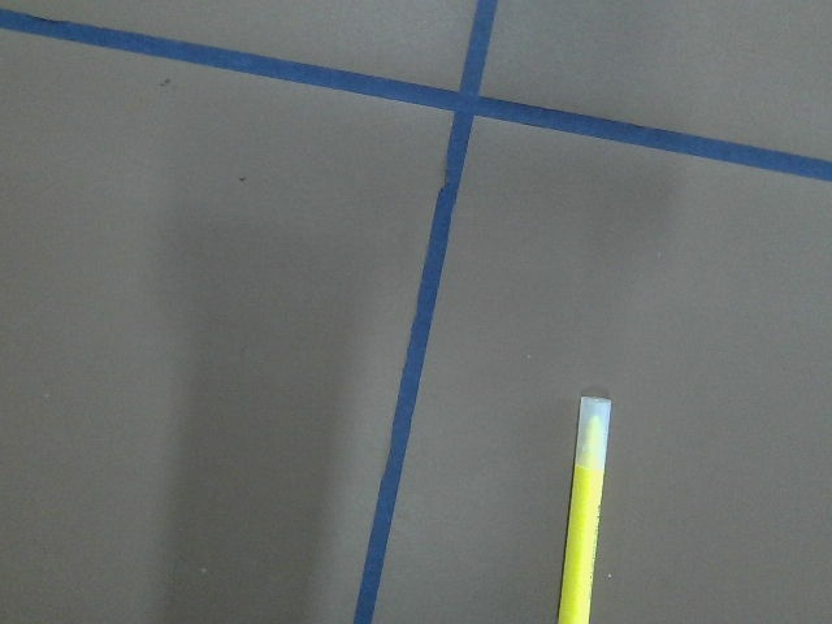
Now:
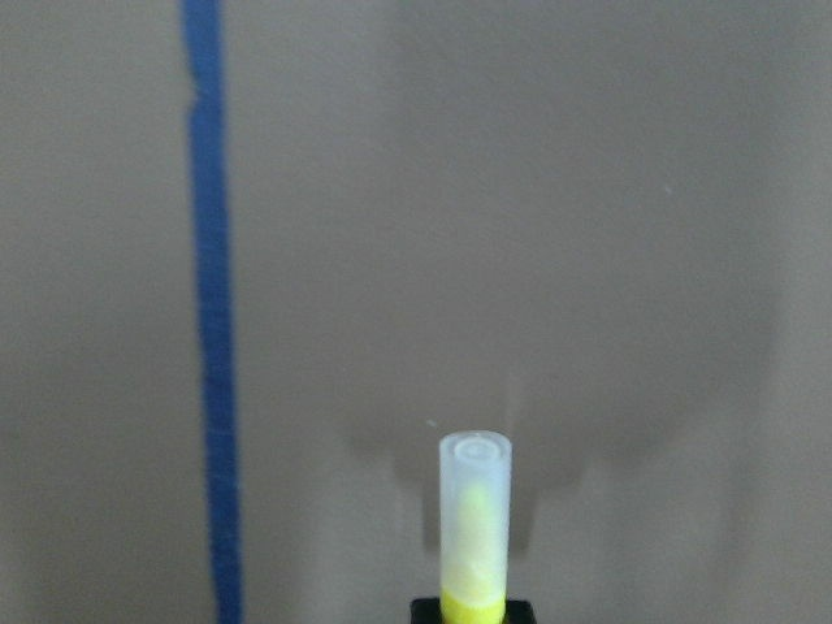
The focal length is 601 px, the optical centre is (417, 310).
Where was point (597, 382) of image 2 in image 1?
[616, 346]
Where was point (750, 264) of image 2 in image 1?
[695, 295]
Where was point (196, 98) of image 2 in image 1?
[440, 182]
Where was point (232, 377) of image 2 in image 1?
[428, 321]
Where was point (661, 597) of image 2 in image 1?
[639, 473]
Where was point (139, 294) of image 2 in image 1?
[390, 272]
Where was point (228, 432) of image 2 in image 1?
[420, 350]
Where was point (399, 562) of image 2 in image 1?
[499, 436]
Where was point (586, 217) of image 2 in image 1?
[618, 262]
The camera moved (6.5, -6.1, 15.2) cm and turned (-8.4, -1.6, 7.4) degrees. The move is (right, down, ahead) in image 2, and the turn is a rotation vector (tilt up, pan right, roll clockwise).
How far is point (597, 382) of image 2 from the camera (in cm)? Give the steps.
Same point in image 1: (616, 346)
Lens distortion: small
Without the rotation = (616, 346) rotated by (8.4, 1.6, -7.4) degrees = (633, 230)
Disparity in y = 230 - 382 = -152 px
Pixels from centre = 230 - 310 = -80 px
Depth = (focal length · move down - pixels from centre · move ahead) / disparity = (601 · (-6.1) - (-80) · 15.2) / (-152) = (-3666.1 - (-1216)) / (-152) = -2450.1 / (-152) = 16.1 cm
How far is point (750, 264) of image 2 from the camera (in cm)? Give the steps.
Same point in image 1: (695, 295)
Lens distortion: small
Without the rotation = (695, 295) rotated by (8.4, 1.6, -7.4) degrees = (711, 167)
Disparity in y = 167 - 264 = -97 px
Pixels from centre = 167 - 310 = -143 px
Depth = (focal length · move down - pixels from centre · move ahead) / disparity = (601 · (-6.1) - (-143) · 15.2) / (-97) = (-3666.1 - (-2173.6)) / (-97) = -1492.5 / (-97) = 15.4 cm
